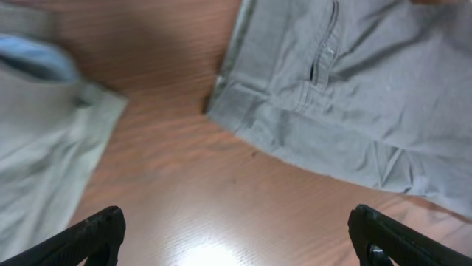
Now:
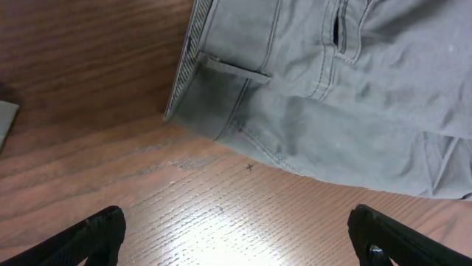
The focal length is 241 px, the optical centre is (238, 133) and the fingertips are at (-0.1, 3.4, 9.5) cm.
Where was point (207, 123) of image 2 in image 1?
[230, 121]
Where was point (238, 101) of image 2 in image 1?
[250, 109]
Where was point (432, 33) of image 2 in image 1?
[374, 78]
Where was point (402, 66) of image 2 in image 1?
[354, 96]
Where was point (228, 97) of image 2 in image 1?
[244, 107]
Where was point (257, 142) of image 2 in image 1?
[259, 136]
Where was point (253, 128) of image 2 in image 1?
[257, 127]
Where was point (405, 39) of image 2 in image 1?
[356, 80]
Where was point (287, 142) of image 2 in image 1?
[278, 139]
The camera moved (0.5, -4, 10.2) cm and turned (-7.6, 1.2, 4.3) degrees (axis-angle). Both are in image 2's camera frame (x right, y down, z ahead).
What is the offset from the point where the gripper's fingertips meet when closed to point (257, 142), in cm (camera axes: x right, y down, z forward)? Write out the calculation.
In image 1: (259, 136)
Lens distortion: small
Corrected for the turn = (259, 136) rotated by (7.6, -1.2, -4.3) degrees = (253, 103)
Disparity in y = 103 - 142 = -39 px
Pixels from centre = 103 - 133 = -30 px
Depth = (focal length * move down - pixels from centre * move ahead) / disparity = (241 * (-4) - (-30) * 10.2) / (-39) = (-964 - (-306)) / (-39) = -658 / (-39) = 16.9 cm
Right of the camera = (x - centre x) * depth / focal length = (257 - 238) * 16.9 / 241 = 1.3 cm
Down from the camera = (y - centre y) * depth / focal length = (142 - 133) * 16.9 / 241 = 0.6 cm
Offset = (right, down, depth) - fingertips = (1.3, 0.6, 16.9) - (-0.1, 3.4, 9.5) = (1.4, -2.8, 7.4) cm
Between the fingers? no
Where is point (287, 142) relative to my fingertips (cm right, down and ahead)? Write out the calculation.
In image 1: (278, 139)
Lens distortion: small
Corrected for the turn = (278, 139) rotated by (7.6, -1.2, -4.3) degrees = (272, 104)
Disparity in y = 104 - 142 = -38 px
Pixels from centre = 104 - 133 = -29 px
Depth = (focal length * move down - pixels from centre * move ahead) / disparity = (241 * (-4) - (-29) * 10.2) / (-38) = (-964 - (-295.8)) / (-38) = -668.2 / (-38) = 17.6 cm
Right of the camera = (x - centre x) * depth / focal length = (287 - 238) * 17.6 / 241 = 3.6 cm
Down from the camera = (y - centre y) * depth / focal length = (142 - 133) * 17.6 / 241 = 0.7 cm
Offset = (right, down, depth) - fingertips = (3.6, 0.7, 17.6) - (-0.1, 3.4, 9.5) = (3.7, -2.7, 8.1) cm
Between the fingers? no
